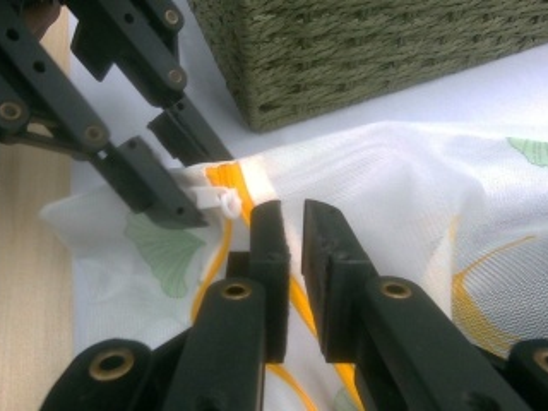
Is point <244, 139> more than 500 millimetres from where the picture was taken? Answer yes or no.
no
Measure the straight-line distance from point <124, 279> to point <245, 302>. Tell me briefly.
The distance separating point <124, 279> and point <245, 302> is roughly 122 millimetres.
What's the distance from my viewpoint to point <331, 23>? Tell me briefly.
From the lens, point <331, 23> is about 169 millimetres away.
